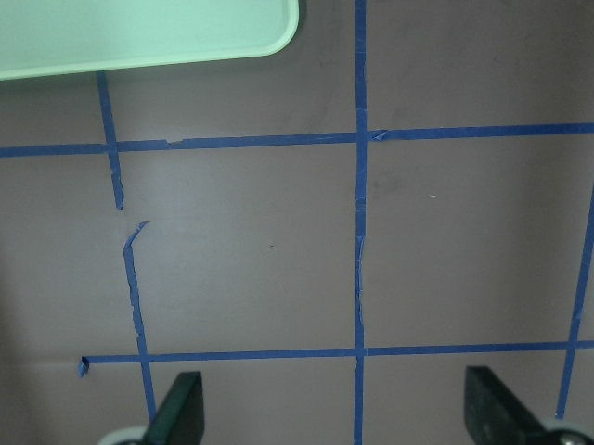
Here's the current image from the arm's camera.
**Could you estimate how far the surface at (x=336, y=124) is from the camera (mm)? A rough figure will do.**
417

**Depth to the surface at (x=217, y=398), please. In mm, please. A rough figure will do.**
510

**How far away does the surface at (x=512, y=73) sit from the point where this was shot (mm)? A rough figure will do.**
403

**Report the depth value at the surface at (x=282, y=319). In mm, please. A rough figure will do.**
479

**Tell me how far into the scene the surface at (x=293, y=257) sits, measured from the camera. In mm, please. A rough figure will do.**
457

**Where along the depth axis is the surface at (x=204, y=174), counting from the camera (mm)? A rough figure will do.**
431

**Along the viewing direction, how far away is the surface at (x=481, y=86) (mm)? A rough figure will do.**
406

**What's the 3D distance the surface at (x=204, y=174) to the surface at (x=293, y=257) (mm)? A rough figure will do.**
125

